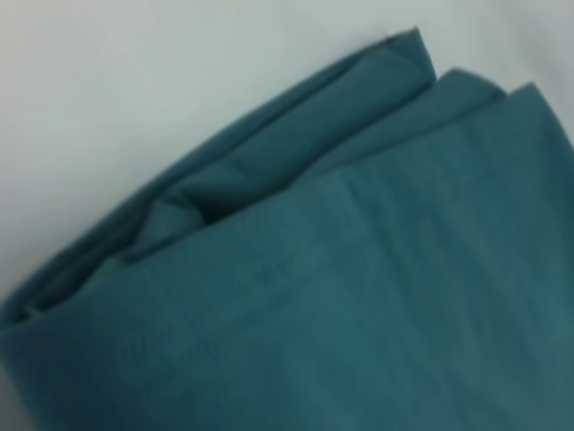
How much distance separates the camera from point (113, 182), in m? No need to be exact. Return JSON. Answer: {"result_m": 0.23}
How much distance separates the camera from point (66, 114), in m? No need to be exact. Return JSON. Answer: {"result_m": 0.23}
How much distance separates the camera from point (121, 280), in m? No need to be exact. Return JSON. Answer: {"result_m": 0.18}
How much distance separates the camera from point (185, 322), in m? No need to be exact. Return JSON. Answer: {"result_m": 0.18}
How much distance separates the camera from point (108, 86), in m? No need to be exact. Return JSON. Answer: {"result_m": 0.24}
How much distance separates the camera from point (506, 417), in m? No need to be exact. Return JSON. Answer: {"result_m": 0.26}
